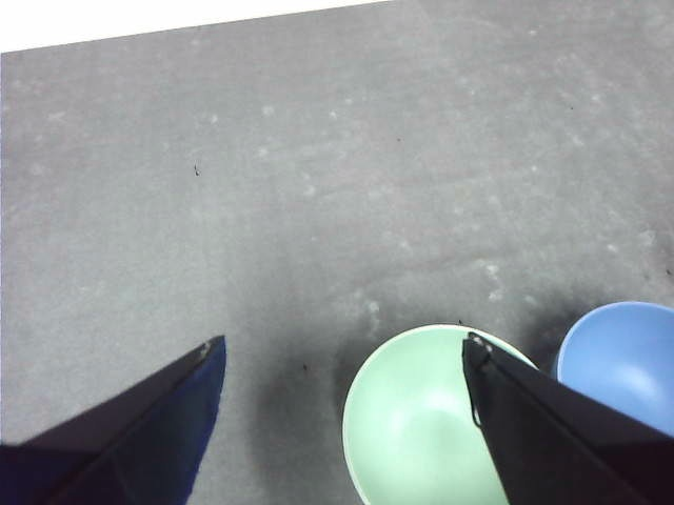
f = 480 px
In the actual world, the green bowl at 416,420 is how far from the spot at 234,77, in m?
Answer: It's about 0.499m.
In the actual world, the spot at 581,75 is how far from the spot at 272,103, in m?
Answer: It's about 0.420m.
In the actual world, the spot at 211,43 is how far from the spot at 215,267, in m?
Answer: It's about 0.387m.
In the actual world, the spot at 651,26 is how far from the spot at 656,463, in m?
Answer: It's about 0.868m.
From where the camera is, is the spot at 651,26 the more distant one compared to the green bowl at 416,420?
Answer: Yes.
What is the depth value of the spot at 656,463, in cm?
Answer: Its depth is about 6.4cm.
